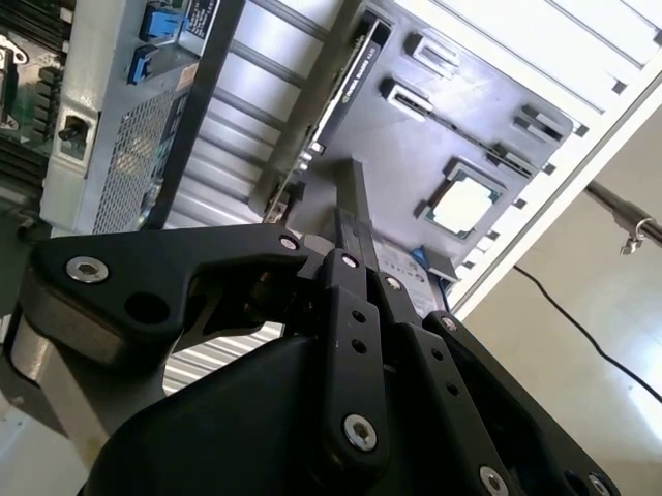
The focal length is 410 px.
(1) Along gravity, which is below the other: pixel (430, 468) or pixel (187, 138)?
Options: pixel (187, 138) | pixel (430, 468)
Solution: pixel (187, 138)
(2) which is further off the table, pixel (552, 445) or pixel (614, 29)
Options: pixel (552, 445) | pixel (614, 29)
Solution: pixel (552, 445)
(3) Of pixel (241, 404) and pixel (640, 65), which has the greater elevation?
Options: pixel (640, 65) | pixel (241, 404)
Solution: pixel (241, 404)
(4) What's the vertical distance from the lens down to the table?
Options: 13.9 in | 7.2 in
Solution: 13.9 in
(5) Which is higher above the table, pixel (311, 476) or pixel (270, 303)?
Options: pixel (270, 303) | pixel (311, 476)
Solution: pixel (311, 476)
